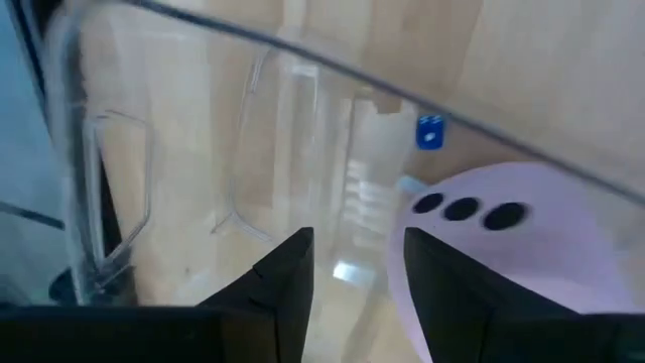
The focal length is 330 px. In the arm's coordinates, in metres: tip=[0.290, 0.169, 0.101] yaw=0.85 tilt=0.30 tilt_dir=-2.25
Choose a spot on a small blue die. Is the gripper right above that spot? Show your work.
Small blue die: pixel (430, 121)
Where the gripper would land: (390, 164)
Error right in the picture ≈ 0.020 m
Error up in the picture ≈ 0.027 m
Picture right, in the arm's axes = (cos(yaw), sin(yaw)) = (cos(0.85), sin(0.85)) = (0.660, 0.751)
Picture up, in the arm's axes = (-sin(yaw), cos(yaw)) = (-0.751, 0.660)
Move = error right × picture right + error up × picture up = 0.020 × (0.660, 0.751) + 0.027 × (-0.751, 0.660) = (-0.007, 0.033) m
New position = tip + move = (0.290, 0.169) + (-0.007, 0.033) = (0.283, 0.202) m
Distance to move = √((-0.007)² + 0.033²) = 0.034 m
Lined up (within 0.02 m)? 0.034 ≥ 0.02, so no
